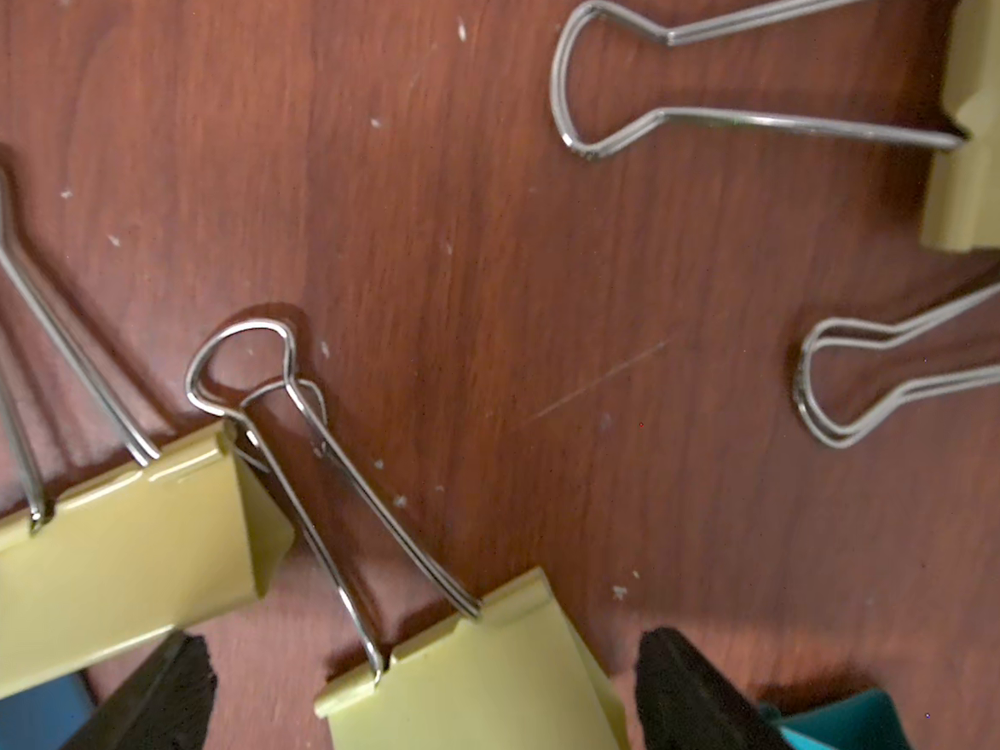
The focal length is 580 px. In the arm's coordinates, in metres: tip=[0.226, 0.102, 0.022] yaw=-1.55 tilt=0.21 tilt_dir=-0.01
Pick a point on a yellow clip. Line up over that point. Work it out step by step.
Yellow clip: pixel (476, 732)
Going straight down, the gripper lands at: (431, 600)
Gap right in the picture ≈ 0.008 m
Gap up in the picture ≈ -0.013 m
Picture right, in the arm's axes = (cos(yaw), sin(yaw)) = (cos(-1.55), sin(-1.55)) = (0.021, -1.000)
Picture up, in the arm's axes = (-sin(yaw), cos(yaw)) = (1.000, 0.021)
Move = gap right × picture right + gap up × picture up = 0.008 × (0.021, -1.000) + (-0.013) × (1.000, 0.021) = (-0.013, -0.008) m
New position = tip + move = (0.226, 0.102) + (-0.013, -0.008) = (0.213, 0.094) m
Distance to move = √((-0.013)² + (-0.008)²) = 0.015 m
Lined up already (within 0.02 m)? 0.015 < 0.02, so yes
